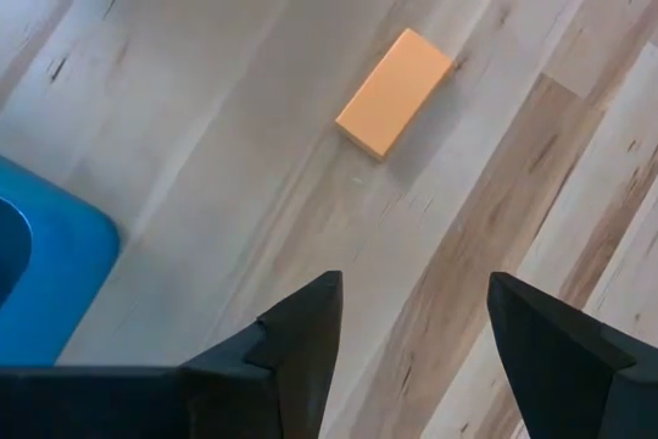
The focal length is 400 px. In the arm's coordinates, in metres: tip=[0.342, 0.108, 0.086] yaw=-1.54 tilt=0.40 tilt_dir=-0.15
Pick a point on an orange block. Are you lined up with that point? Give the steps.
Orange block: pixel (379, 111)
Where the gripper would land: (393, 268)
Error right in the picture ≈ -0.008 m
Error up in the picture ≈ 0.077 m
Picture right, in the arm's axes = (cos(yaw), sin(yaw)) = (cos(-1.54), sin(-1.54)) = (0.031, -1.000)
Picture up, in the arm's axes = (-sin(yaw), cos(yaw)) = (1.000, 0.031)
Move = error right × picture right + error up × picture up = -0.008 × (0.031, -1.000) + 0.077 × (1.000, 0.031) = (0.077, 0.010) m
Target = tip + move = (0.342, 0.108) + (0.077, 0.010) = (0.419, 0.118) m
Distance to move = √(0.077² + 0.010²) = 0.078 m
Lined up (within 0.02 m)? 0.078 ≥ 0.02, so no
